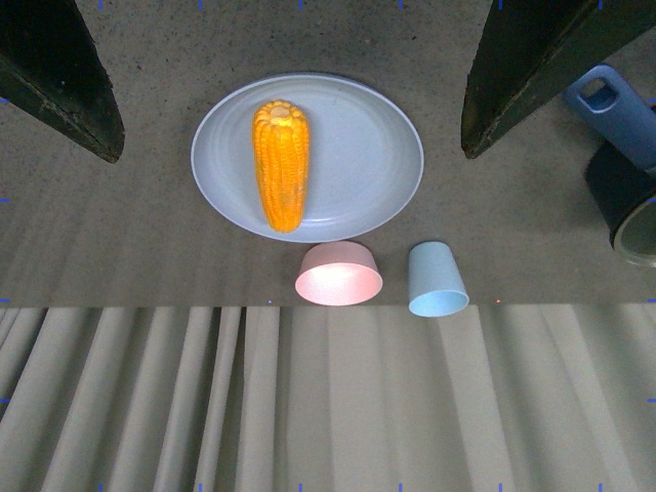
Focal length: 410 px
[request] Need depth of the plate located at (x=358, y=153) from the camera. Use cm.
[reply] 40.6
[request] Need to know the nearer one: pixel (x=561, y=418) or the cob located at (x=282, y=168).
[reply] cob located at (x=282, y=168)
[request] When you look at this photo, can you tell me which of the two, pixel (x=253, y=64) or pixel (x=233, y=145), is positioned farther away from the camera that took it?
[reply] pixel (x=233, y=145)
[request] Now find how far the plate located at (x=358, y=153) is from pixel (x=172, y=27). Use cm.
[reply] 19.3
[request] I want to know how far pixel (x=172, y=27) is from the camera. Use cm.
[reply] 30.5
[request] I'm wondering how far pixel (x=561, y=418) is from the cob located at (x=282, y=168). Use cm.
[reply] 56.4
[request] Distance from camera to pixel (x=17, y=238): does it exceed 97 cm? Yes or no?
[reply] no
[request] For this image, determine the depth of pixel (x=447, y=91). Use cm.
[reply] 35.4
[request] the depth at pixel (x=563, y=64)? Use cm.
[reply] 6.7
